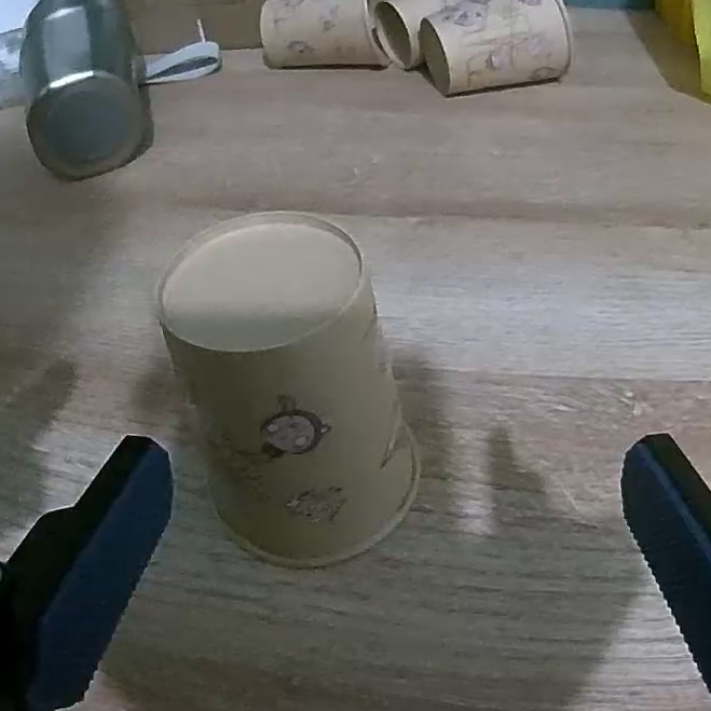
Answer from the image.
Using only one horizontal arrow key, which one, right or left, walks a crosshair from the brown paper cup @ (288, 384) onto the white lamp?
(A) right (B) left
(B) left
If this photo were flipped top to bottom, would the white lamp appear to the right or left of the brown paper cup @ (288, 384)?
(A) right (B) left
(B) left
If y coordinates were measured upward from the bottom edge of the photo, which of the brown paper cup @ (288, 384) or the white lamp would have the smaller y?
(A) the brown paper cup (B) the white lamp
(A) the brown paper cup
Using a heat-style depth colormap where near is light and far is dark, would the brown paper cup @ (288, 384) or the steel cup @ (81, 86) be the lighter patch? Pick the steel cup @ (81, 86) or the brown paper cup @ (288, 384).
(A) the brown paper cup (B) the steel cup
(A) the brown paper cup
